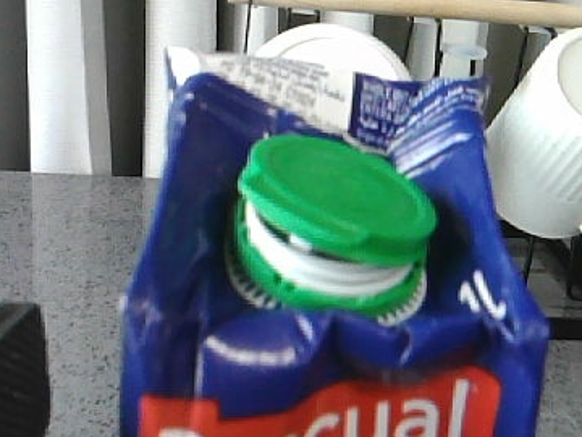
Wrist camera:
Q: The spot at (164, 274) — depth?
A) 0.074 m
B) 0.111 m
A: B
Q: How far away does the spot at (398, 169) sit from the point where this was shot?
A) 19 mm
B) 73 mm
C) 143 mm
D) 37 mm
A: C
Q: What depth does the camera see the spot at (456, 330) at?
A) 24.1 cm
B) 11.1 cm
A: B
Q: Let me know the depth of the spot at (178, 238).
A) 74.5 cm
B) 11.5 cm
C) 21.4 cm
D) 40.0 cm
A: B
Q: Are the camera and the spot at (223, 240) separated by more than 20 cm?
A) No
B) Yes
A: A
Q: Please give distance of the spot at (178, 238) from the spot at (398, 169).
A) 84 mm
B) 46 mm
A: B
